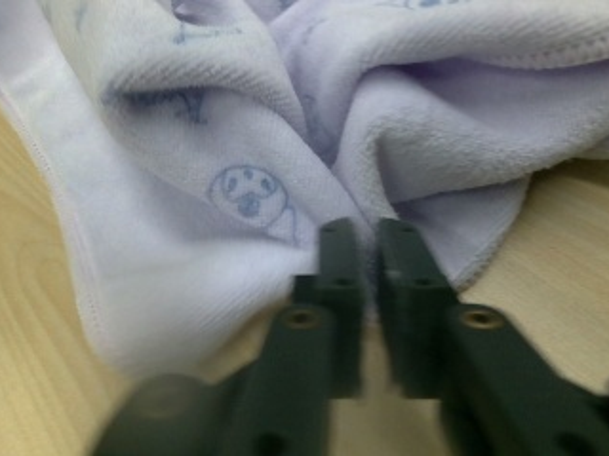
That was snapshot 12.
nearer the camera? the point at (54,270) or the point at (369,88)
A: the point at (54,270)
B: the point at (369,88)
B
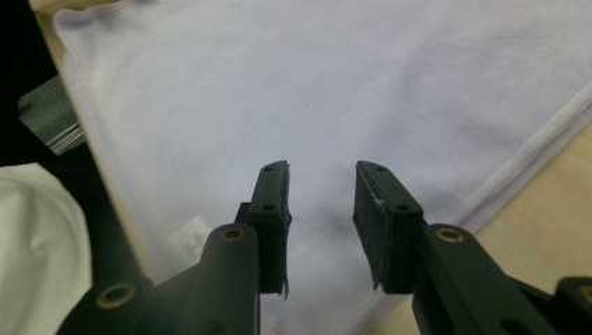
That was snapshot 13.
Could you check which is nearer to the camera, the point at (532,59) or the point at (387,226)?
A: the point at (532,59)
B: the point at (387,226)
B
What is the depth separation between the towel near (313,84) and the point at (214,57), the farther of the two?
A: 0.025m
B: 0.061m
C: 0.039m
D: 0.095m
C
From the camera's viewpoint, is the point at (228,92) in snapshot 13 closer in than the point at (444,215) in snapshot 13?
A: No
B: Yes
A
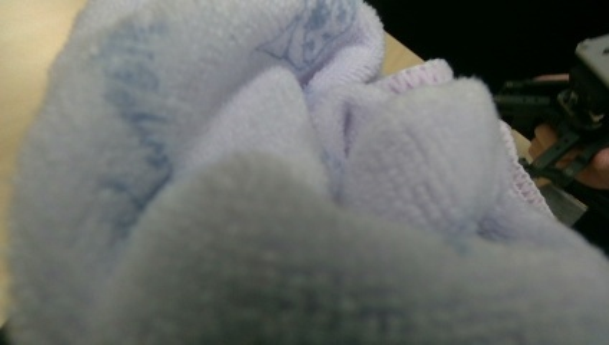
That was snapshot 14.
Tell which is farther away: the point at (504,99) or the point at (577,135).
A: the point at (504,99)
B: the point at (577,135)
A
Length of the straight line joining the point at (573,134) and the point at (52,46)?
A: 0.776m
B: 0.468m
B
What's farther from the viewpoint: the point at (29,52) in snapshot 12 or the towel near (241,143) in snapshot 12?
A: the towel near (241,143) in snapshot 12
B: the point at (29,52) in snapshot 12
B
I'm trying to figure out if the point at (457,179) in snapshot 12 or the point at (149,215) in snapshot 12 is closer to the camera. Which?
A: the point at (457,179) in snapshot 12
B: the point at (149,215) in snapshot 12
A
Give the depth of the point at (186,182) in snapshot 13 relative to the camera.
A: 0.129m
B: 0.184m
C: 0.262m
B
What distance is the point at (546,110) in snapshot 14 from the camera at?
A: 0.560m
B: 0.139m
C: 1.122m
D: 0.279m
D
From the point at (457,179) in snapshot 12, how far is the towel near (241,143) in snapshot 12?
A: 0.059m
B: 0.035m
A
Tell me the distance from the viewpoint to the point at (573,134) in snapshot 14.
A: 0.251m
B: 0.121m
A
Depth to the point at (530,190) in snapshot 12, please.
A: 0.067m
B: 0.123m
B
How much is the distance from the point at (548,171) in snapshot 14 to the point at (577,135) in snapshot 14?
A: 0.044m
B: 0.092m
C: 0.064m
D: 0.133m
A
